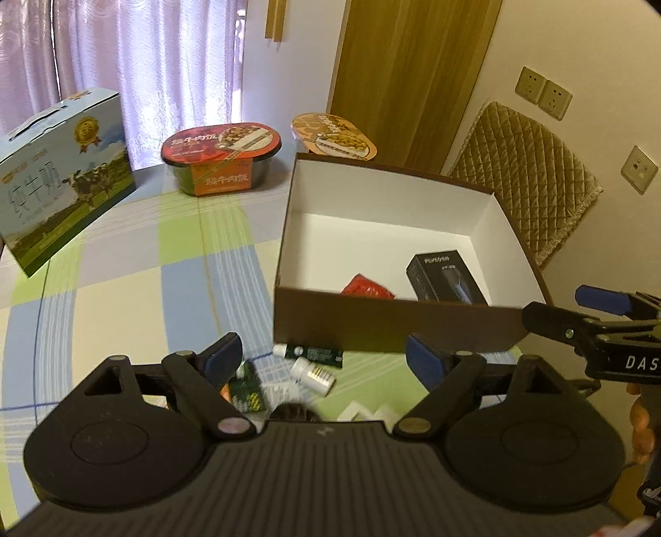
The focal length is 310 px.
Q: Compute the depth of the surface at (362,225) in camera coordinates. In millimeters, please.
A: 512 millimeters, roughly.
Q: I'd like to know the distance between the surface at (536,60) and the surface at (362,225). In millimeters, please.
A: Around 707 millimeters, point to point.
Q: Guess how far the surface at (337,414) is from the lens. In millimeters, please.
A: Roughly 313 millimeters from the viewpoint.
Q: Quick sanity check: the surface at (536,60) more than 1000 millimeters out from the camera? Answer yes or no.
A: no
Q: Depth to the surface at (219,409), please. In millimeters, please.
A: Estimated at 66 millimeters.
